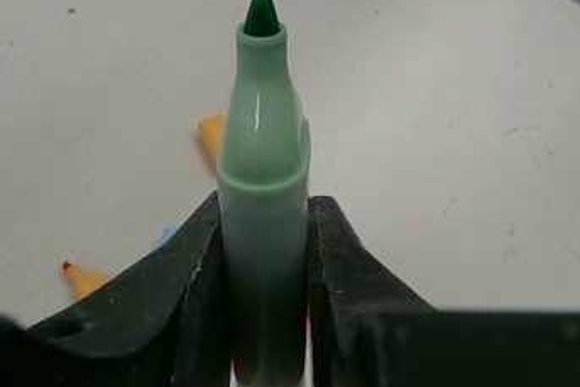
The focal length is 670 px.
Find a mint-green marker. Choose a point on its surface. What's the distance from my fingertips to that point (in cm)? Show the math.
Where the fingertips would meet: pixel (274, 209), depth ≈ 14.9 cm
Mint-green marker: pixel (264, 161), depth ≈ 10.0 cm
Ahead = object depth − fingertip depth = 10.0 − 14.9 = -4.9 cm
Right of the fingertips ≈ 0.0 cm
Down from the fingertips ≈ -1.3 cm
Straight-line distance = √(ahead² + right² + down²) = √((-4.9)² + 0.0² + (-1.3)²) = 5.1 cm
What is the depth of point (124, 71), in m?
0.49
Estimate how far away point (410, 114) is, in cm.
54.5
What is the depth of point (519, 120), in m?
0.57
